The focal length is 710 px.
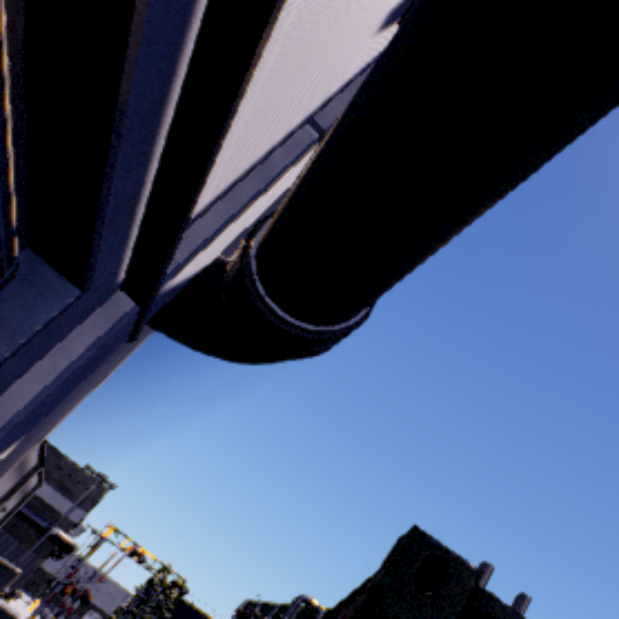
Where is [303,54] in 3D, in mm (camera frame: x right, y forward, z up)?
(35, 5075, 1724)

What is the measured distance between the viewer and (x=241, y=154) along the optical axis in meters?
5.99

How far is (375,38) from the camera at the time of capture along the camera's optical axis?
22.2 feet

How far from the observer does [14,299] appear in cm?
495

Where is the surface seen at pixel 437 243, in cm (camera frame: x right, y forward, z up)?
(84, 442, 41)

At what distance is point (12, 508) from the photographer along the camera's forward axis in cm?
3985

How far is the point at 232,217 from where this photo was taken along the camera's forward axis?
22.3 feet

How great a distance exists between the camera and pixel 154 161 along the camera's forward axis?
14.0ft

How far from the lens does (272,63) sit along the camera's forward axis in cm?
462

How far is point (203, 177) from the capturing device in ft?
13.6

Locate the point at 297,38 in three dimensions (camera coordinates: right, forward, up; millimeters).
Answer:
(-8, 4632, 1665)

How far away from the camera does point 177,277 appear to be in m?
6.58
